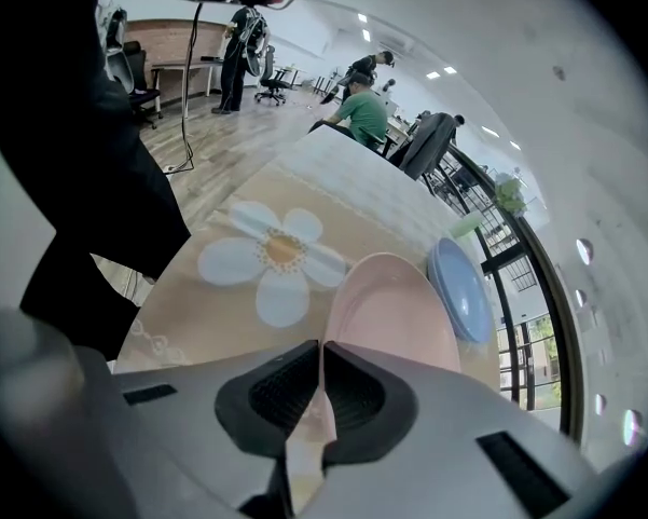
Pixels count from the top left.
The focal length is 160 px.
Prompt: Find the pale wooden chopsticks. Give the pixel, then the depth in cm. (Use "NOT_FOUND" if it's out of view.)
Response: NOT_FOUND

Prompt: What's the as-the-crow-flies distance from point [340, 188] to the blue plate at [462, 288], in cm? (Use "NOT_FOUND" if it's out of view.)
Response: 38.3 cm

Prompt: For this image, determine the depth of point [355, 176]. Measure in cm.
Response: 38.2 cm

